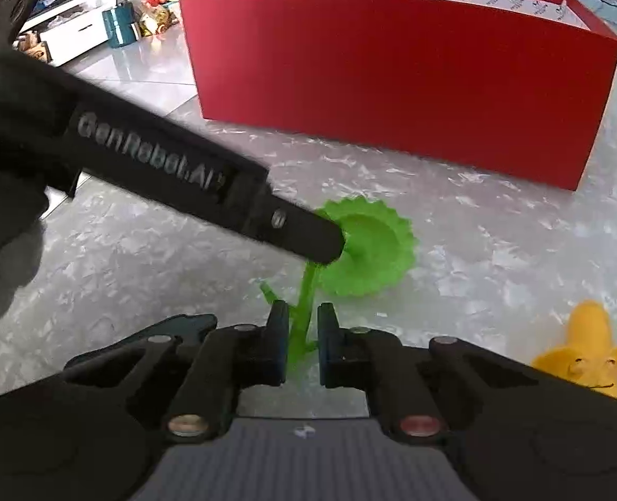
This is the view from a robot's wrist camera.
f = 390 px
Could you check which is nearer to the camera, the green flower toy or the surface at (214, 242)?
The green flower toy

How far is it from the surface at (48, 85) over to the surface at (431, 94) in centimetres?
21.3 cm

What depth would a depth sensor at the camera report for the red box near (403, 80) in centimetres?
22.2 cm

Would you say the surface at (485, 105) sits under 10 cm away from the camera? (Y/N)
N

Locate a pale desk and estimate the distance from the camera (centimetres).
(490, 243), 20.4 cm

